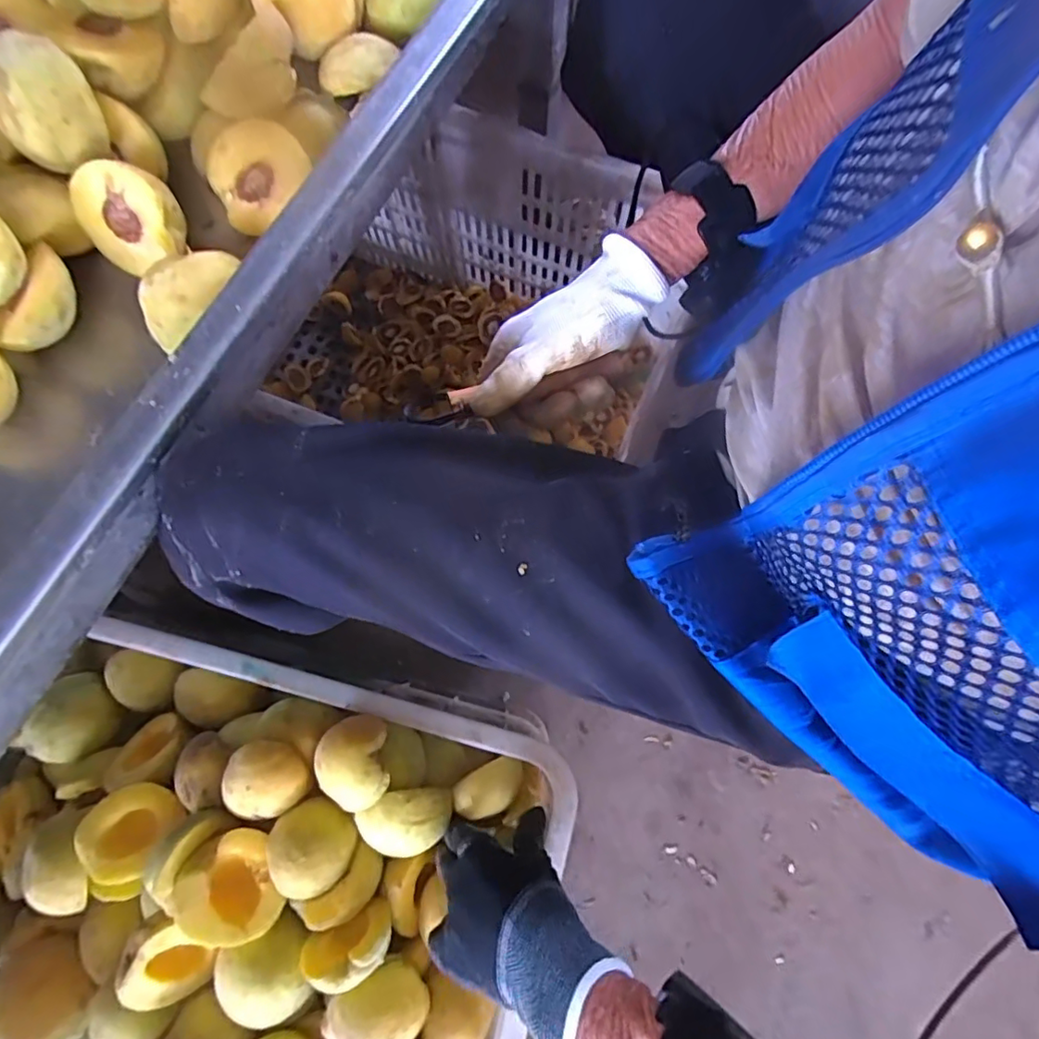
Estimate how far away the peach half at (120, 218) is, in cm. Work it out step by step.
Edges: (90, 161), (151, 268)
Actual size: about 7.6 cm
Apparent size = sqrt((151 - 90)^2 + (268 - 161)^2) = 123 px
Focal length: about 560 px
Distance from the camera = focal length * actual size / apparent size = 560 * 7.6 / 123 = 34.6 cm
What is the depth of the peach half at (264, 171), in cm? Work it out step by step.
Edges: (296, 138), (229, 222)
Actual size: about 6.8 cm
Apparent size = sqrt((296 - 229)^2 + (222 - 138)^2) = 107 px
Distance from the camera = focal length * actual size / apparent size = 560 * 6.8 / 107 = 35.6 cm
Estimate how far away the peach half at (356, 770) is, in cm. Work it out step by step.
Edges: (355, 714), (355, 814)
Actual size: about 7.0 cm
Apparent size = 814 - 714 = 100 px
Distance from the camera = focal length * actual size / apparent size = 560 * 7.0 / 100 = 39.2 cm
